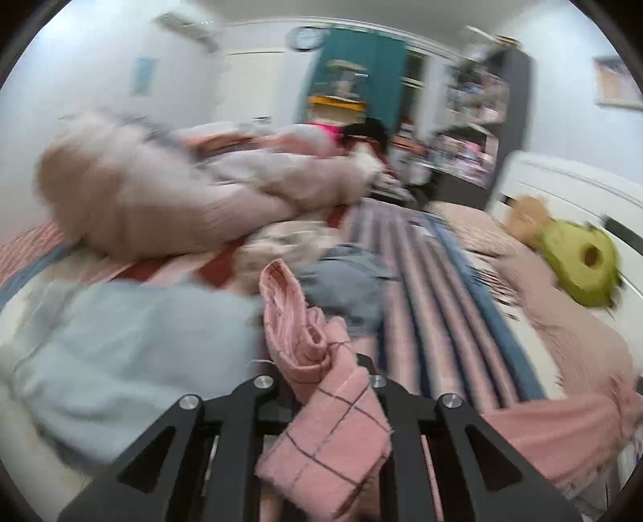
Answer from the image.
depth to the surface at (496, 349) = 378 mm
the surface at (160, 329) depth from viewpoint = 176 mm
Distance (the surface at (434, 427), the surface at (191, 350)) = 174 mm
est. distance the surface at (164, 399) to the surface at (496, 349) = 528 mm
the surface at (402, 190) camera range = 2055 mm
